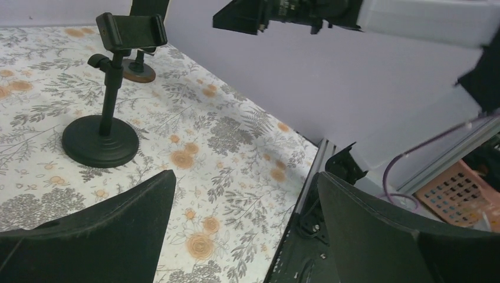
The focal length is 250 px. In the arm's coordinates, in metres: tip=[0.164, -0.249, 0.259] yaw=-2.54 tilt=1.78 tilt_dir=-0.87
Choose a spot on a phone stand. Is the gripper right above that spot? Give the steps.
Phone stand: pixel (99, 138)
Where the gripper would land: below the image
Error right in the image: about -0.161 m
Error up in the image: about 0.222 m
Image right, in the arm's axes = (cos(yaw), sin(yaw)) = (cos(-2.54), sin(-2.54)) = (-0.824, -0.566)
Image up, in the arm's axes = (-sin(yaw), cos(yaw)) = (0.566, -0.824)
Move = error right * image right + error up * image up = -0.161 * (-0.824, -0.566) + 0.222 * (0.566, -0.824) = (0.258, -0.092) m
New position = tip + move = (0.164, -0.249) + (0.258, -0.092) = (0.422, -0.341) m
Distance to move = sqrt(0.258^2 + (-0.092)^2) = 0.274 m
Lined up (within 0.02 m)? 0.274 >= 0.02, so no
